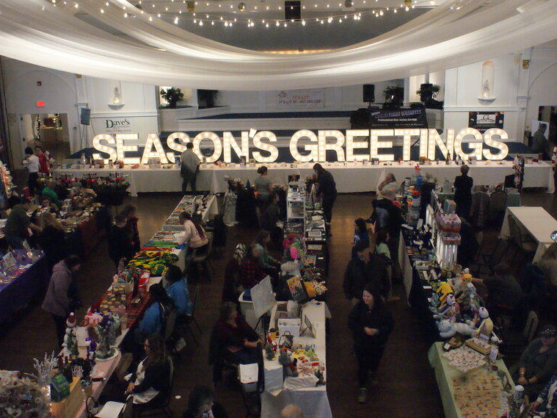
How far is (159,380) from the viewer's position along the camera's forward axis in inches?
205

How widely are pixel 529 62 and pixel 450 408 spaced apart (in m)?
12.7

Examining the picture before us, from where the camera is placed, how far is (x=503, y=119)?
16164 millimetres

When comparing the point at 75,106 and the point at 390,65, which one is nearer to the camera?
the point at 390,65

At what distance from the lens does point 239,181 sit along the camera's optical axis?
1109cm

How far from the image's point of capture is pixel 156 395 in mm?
5237

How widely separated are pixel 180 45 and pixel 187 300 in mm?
2874

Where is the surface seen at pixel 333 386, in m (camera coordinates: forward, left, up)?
(6.24, -0.56, -1.80)

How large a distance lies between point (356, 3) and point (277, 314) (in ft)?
31.7

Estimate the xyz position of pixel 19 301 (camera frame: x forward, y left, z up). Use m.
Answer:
(7.62, 3.24, -1.16)

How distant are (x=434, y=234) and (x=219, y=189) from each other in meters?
6.06

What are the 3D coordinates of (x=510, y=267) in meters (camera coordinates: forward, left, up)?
(8.99, -3.40, -0.86)

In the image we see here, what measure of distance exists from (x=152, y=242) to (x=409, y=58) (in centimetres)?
435

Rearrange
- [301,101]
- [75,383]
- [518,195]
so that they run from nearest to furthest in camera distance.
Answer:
1. [75,383]
2. [518,195]
3. [301,101]

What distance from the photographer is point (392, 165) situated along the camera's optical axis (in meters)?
12.8

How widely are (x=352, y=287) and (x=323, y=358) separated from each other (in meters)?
1.26

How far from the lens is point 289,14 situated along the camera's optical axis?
13425 mm

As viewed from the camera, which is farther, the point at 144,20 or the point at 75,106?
the point at 75,106

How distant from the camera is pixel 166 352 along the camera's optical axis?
5.25 metres

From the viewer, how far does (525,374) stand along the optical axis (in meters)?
5.34

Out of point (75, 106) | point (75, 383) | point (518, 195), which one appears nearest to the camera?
point (75, 383)

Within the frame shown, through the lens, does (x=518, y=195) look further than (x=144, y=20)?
Yes

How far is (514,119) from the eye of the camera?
636 inches
